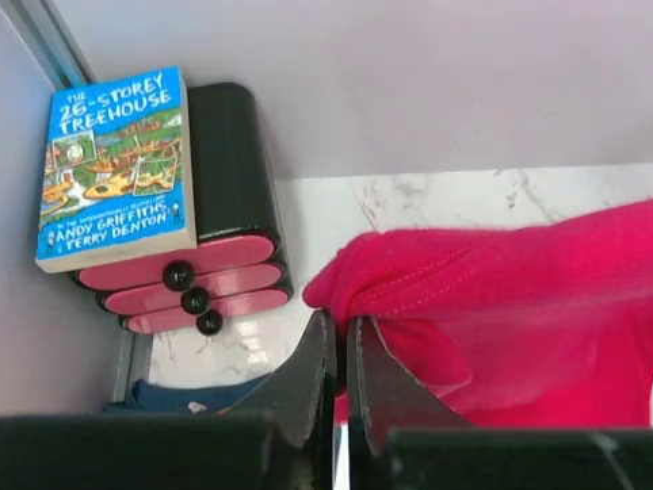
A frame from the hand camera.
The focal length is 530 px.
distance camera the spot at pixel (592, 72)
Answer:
About 577 millimeters
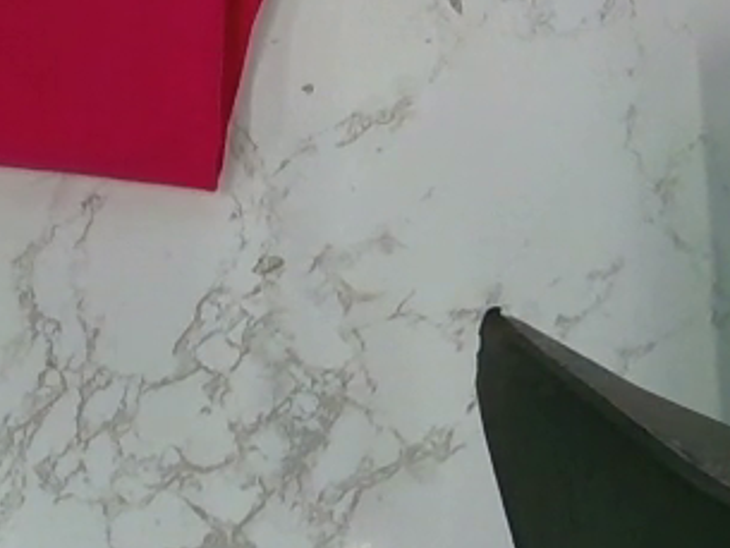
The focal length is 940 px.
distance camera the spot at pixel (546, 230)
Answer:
About 406 millimeters
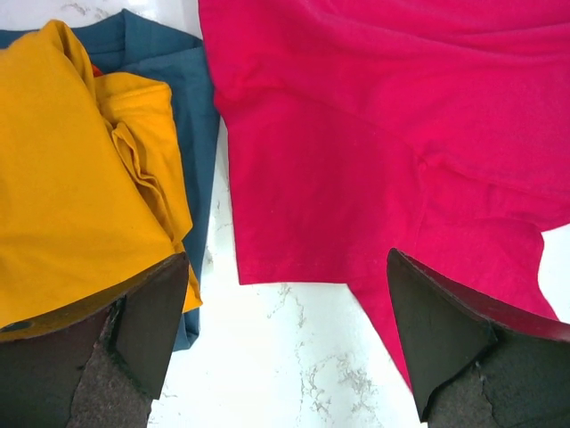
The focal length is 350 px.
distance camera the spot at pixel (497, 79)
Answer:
About 338 millimeters
